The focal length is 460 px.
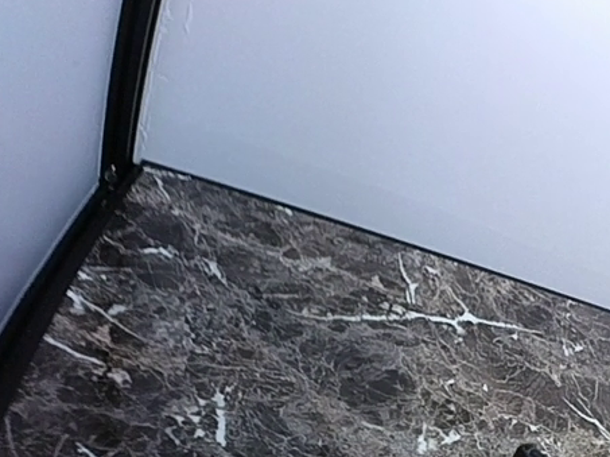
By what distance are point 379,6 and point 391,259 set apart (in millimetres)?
250

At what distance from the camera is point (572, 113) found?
423 millimetres

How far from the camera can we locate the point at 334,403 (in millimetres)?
315

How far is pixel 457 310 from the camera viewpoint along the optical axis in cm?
44.1

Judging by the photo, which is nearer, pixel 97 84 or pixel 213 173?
pixel 97 84

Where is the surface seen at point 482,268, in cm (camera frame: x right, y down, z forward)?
(21.2, 4.8, 52.4)

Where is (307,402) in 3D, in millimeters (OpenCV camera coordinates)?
(2, 122, 310)

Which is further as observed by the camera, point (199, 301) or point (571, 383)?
point (571, 383)

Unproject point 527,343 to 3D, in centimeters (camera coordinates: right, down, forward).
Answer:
(23.3, 12.0, 43.8)

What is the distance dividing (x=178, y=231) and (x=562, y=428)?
1.307 feet

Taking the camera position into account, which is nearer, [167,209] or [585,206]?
[167,209]

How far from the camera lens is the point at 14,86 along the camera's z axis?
0.793 feet

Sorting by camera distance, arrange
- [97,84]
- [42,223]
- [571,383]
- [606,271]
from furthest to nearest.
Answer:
[606,271] > [571,383] > [97,84] > [42,223]

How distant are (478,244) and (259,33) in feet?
1.123

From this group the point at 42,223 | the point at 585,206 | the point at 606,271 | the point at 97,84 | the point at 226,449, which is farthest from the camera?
the point at 606,271

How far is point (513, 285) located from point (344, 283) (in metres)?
0.234

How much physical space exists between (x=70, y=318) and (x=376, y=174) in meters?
0.328

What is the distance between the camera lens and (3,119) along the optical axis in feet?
0.794

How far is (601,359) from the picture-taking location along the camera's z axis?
460 mm

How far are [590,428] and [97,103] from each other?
57.6 centimetres

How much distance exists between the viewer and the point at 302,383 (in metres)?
0.320

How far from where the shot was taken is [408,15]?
1.262 feet

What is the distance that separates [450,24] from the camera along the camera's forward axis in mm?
386
